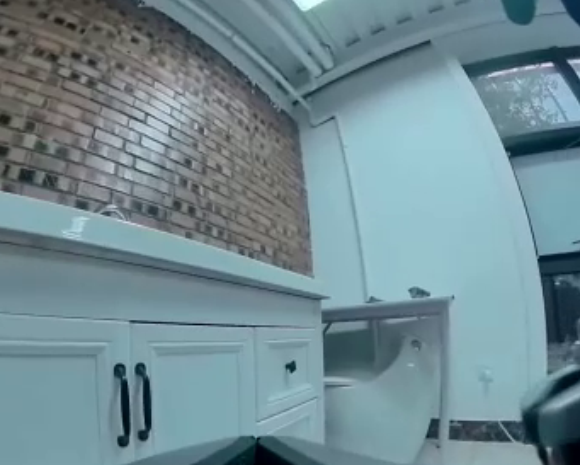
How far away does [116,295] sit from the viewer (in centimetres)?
32.4

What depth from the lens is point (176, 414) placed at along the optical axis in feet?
1.058

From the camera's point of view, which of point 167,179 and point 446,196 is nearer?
point 167,179

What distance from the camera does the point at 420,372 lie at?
0.939 m

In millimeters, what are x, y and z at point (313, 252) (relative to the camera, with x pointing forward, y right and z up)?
(1873, 173, -143)

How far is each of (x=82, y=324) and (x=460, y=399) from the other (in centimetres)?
168.7

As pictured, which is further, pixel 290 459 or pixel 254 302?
pixel 254 302

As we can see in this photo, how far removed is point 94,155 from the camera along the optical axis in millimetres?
766

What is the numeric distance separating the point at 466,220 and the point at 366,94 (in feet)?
4.004

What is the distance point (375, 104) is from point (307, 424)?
6.920 ft

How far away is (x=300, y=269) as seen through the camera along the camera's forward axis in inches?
65.88

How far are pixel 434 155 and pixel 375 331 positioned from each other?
1.165 metres

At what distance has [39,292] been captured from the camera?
0.234 m

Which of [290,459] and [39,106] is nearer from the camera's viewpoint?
[290,459]

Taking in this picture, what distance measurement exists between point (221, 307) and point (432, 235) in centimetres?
141.2

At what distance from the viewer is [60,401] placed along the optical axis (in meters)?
0.198

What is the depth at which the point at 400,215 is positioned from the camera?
1.632m

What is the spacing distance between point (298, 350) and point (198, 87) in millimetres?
1421

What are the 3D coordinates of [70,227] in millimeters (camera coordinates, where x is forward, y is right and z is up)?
(269, -282, 24)

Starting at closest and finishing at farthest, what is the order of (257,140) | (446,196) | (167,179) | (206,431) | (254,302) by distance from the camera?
(206,431) < (254,302) < (167,179) < (446,196) < (257,140)

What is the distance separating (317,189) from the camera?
201.2cm

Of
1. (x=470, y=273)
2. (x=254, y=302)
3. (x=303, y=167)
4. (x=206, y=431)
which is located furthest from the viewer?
(x=303, y=167)

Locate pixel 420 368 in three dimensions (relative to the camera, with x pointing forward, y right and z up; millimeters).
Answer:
(947, 577, -537)
